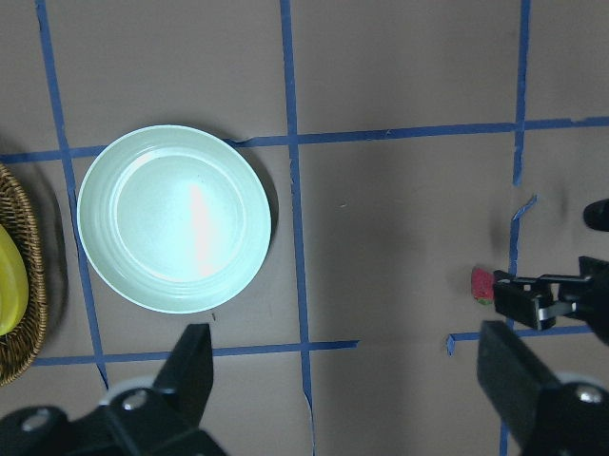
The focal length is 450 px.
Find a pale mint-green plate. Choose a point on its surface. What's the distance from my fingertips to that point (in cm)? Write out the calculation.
Where the fingertips would meet: pixel (344, 334), depth ≈ 15.9 cm
Pale mint-green plate: pixel (174, 214), depth ≈ 47.5 cm
Ahead = object depth - fingertip depth = 47.5 - 15.9 = 31.6 cm
Right of the fingertips ≈ -15.8 cm
Down from the fingertips ≈ -5.2 cm
Total distance = sqrt(ahead^2 + right^2 + down^2) = sqrt(31.6^2 + (-15.8)^2 + (-5.2)^2) = 35.7 cm
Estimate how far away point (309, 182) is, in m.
0.475
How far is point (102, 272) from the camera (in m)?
0.471
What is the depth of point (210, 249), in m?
0.483
